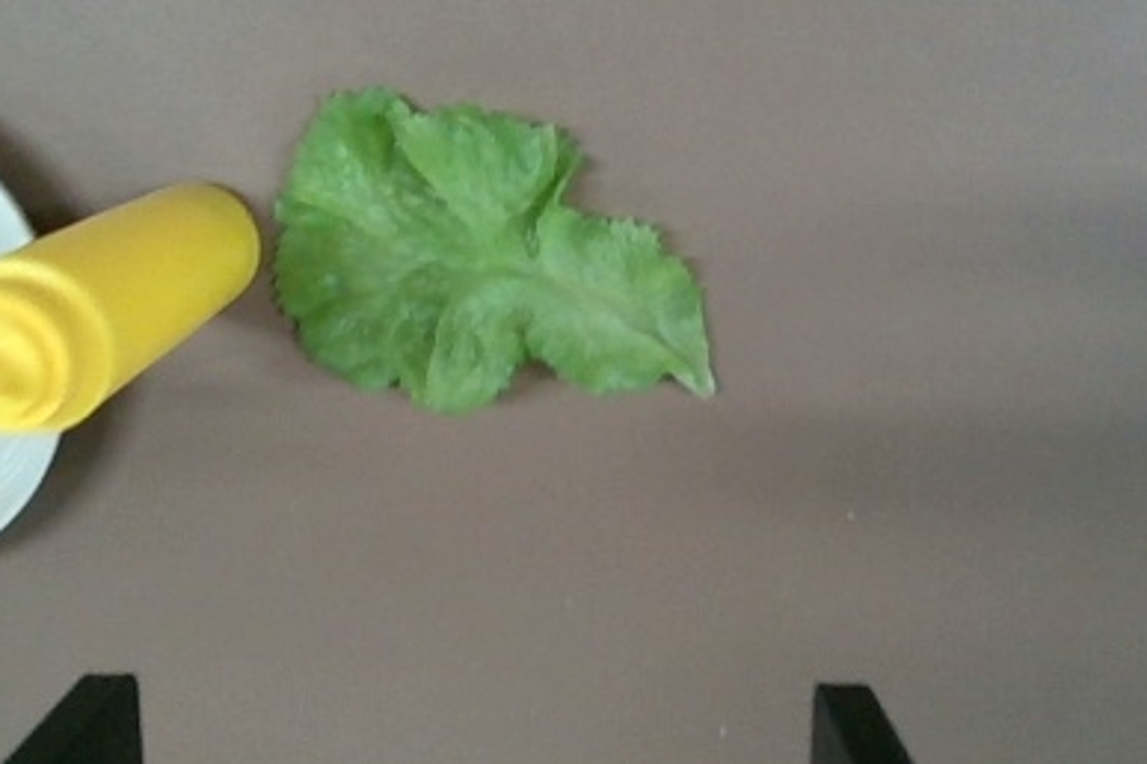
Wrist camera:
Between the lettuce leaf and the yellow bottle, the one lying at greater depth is the lettuce leaf.
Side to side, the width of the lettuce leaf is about 98 mm.
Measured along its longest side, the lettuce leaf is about 146 mm.
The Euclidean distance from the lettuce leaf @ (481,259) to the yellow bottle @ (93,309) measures 151 mm.
